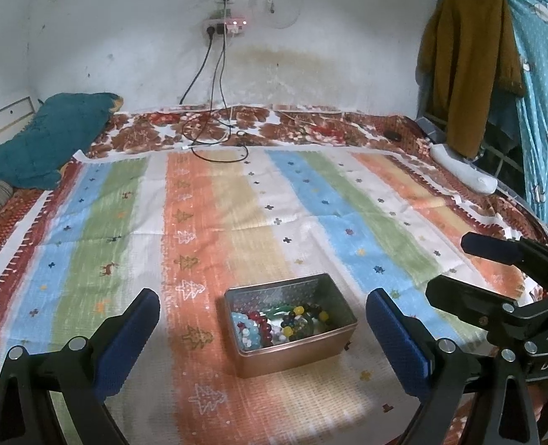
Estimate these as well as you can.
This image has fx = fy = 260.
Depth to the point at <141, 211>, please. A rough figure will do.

Roughly 49 cm

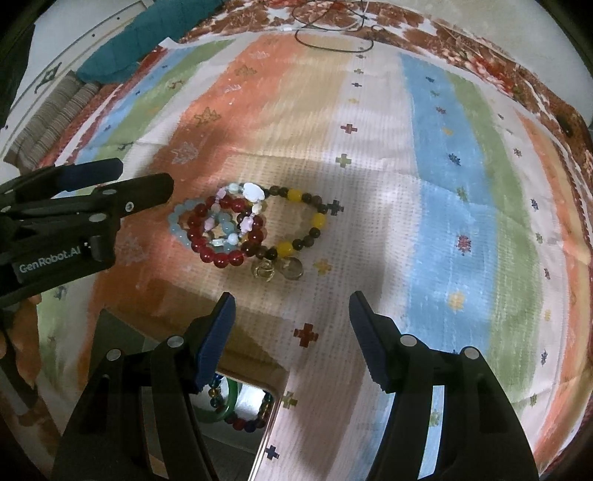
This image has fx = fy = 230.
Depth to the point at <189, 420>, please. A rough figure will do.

Roughly 4 cm

